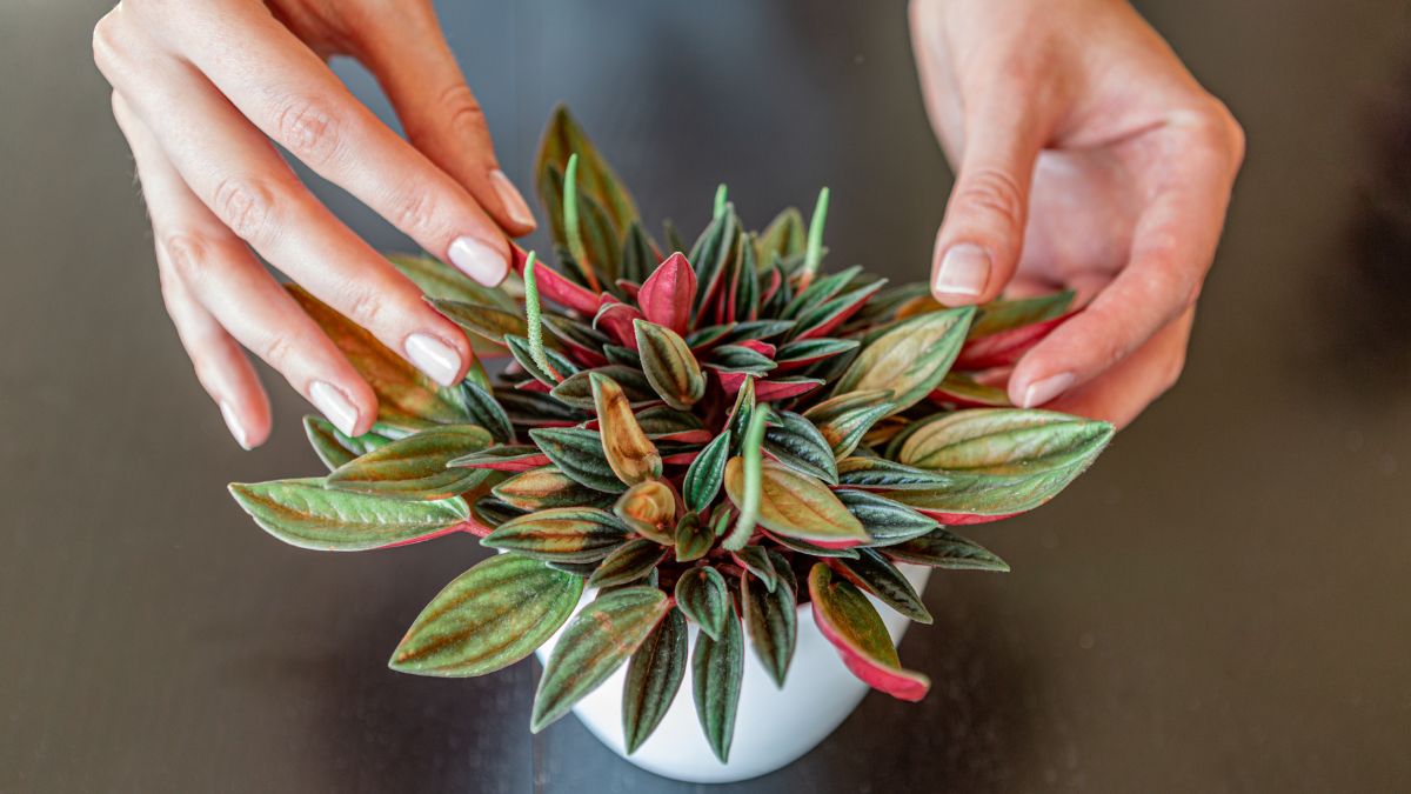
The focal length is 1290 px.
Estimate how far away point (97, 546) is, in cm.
51.9
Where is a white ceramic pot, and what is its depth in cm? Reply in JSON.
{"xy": [760, 708], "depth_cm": 39.6}
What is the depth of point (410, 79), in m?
0.457
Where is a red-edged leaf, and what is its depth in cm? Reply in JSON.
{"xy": [861, 636], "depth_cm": 34.6}
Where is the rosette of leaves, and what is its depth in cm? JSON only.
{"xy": [683, 455], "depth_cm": 37.1}
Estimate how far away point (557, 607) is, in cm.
36.0
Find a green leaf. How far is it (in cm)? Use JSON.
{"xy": [343, 515], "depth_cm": 36.8}
